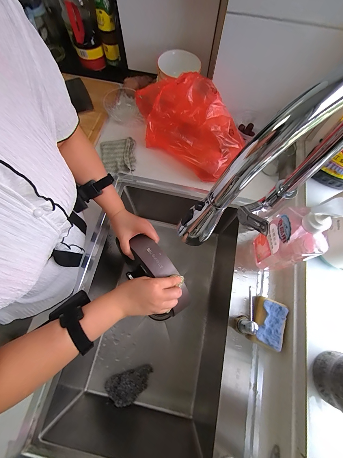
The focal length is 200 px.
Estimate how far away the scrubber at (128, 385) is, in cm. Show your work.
Edge pixels: (104, 387), (153, 371)
Real size ≈ 15.3 cm
Size in the image = √((153 - 104)² + (387 - 371)²) = 52 px
Distance = focal length · real size / size in the image = 200 · 15.3 / 52 = 58.8 cm
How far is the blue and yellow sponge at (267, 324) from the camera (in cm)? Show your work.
Edge pixels: (273, 300), (265, 346)
Real size ≈ 10.7 cm
Size in the image = √((273 - 265)² + (346 - 300)²) = 47 px
Distance = focal length · real size / size in the image = 200 · 10.7 / 47 = 45.5 cm
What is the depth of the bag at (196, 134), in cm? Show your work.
Edge pixels: (162, 79), (215, 182)
Real size ≈ 32.8 cm
Size in the image = √((215 - 162)² + (182 - 79)²) = 116 px
Distance = focal length · real size / size in the image = 200 · 32.8 / 116 = 56.6 cm
